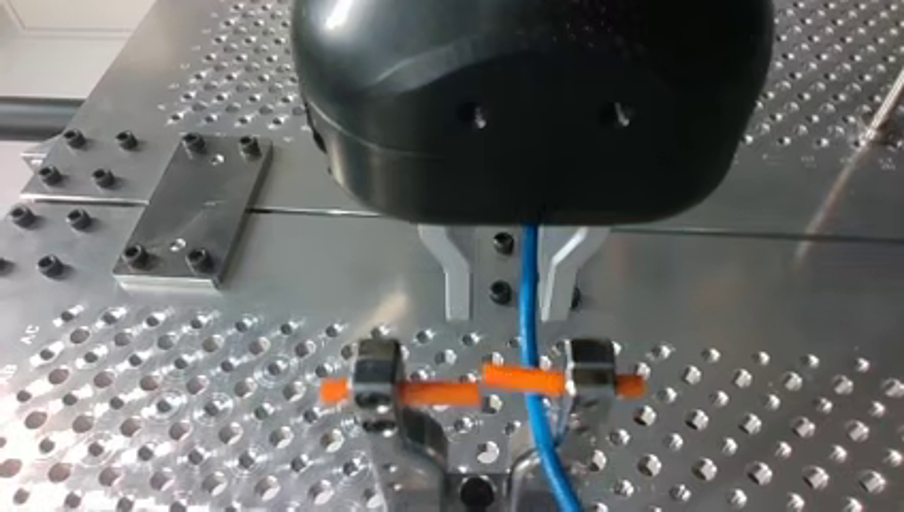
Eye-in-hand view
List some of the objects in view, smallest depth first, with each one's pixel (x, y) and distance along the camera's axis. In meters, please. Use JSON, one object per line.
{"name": "metal plate", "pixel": [772, 368], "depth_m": 0.267}
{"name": "black screw", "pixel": [499, 291], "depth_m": 0.292}
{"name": "black screw", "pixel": [135, 257], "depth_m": 0.297}
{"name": "black screw", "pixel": [199, 259], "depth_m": 0.297}
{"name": "black screw", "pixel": [50, 265], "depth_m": 0.303}
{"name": "black screw", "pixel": [502, 242], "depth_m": 0.309}
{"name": "black screw", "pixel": [22, 216], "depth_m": 0.323}
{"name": "black screw", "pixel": [77, 218], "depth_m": 0.326}
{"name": "metal plate", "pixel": [201, 199], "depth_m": 0.328}
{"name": "black screw", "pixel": [103, 178], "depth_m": 0.339}
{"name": "black screw", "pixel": [52, 176], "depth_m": 0.342}
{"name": "black screw", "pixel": [248, 146], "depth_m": 0.345}
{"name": "black screw", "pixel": [192, 141], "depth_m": 0.347}
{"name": "black screw", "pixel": [73, 139], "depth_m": 0.360}
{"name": "metal plate", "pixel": [224, 67], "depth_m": 0.409}

